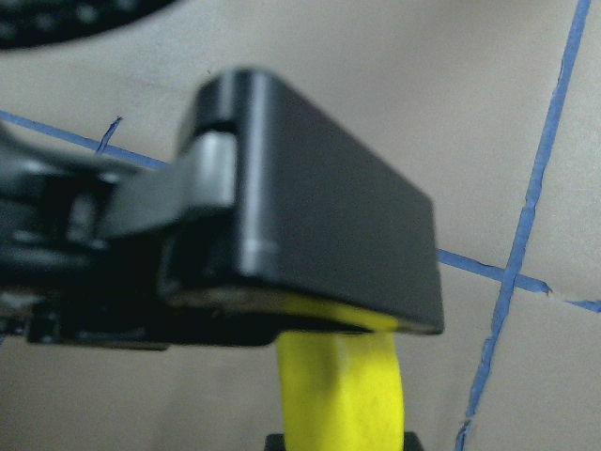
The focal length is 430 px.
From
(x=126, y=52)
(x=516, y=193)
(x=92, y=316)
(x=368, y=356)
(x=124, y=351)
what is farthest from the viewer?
(x=126, y=52)

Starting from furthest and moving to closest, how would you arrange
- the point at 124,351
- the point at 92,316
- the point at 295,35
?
the point at 295,35
the point at 124,351
the point at 92,316

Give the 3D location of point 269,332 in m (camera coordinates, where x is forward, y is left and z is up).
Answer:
(0.092, 0.007, -0.023)

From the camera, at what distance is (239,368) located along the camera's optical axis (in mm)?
347

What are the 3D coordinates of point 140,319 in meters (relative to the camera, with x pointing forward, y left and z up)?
(0.087, 0.032, -0.019)

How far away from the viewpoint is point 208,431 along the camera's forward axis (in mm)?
337

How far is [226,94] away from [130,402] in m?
0.362

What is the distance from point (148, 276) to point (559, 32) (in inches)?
16.68

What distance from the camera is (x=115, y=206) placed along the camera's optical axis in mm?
77

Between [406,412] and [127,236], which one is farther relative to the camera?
[406,412]

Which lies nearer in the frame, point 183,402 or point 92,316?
point 92,316

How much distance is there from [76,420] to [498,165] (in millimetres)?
407

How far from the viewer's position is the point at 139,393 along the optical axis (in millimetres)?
358

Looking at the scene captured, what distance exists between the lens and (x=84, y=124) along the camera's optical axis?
45.6 cm

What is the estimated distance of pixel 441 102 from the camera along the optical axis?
0.378m

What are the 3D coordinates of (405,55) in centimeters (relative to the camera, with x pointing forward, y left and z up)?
(39.9, -9.5, 15.5)

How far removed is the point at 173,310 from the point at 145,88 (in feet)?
1.390

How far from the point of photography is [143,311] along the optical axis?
3.36 inches

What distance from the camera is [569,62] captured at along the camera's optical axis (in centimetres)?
36.3

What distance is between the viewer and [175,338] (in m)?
0.089

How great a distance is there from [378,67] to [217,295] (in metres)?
0.383

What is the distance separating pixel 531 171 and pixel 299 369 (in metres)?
0.305

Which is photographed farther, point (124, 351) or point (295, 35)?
point (295, 35)
